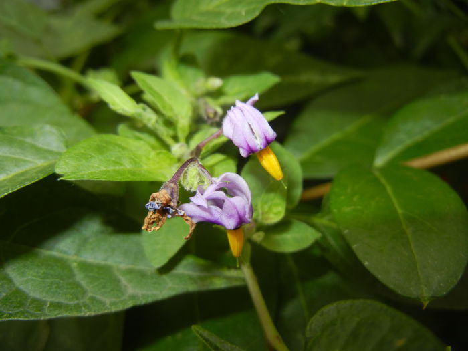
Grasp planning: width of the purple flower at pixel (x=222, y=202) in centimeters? ~1.1cm.
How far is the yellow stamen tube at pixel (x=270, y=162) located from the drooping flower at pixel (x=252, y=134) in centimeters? ~0.6cm.
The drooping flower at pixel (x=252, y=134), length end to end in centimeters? ~1.4cm.
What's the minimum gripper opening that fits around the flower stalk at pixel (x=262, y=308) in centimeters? ~0.2cm.
